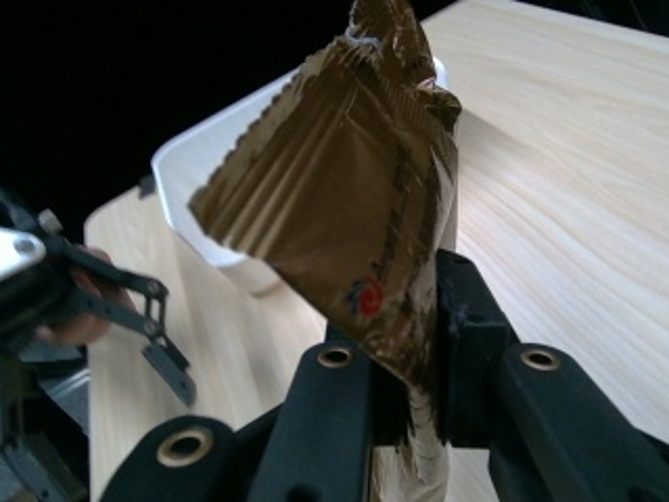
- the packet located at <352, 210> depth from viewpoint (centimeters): 6.2
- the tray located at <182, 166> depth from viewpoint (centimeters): 42.1
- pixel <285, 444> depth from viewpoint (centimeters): 5.5
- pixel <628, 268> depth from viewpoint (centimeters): 27.0
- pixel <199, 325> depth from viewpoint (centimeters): 38.6
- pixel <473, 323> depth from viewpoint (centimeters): 7.2
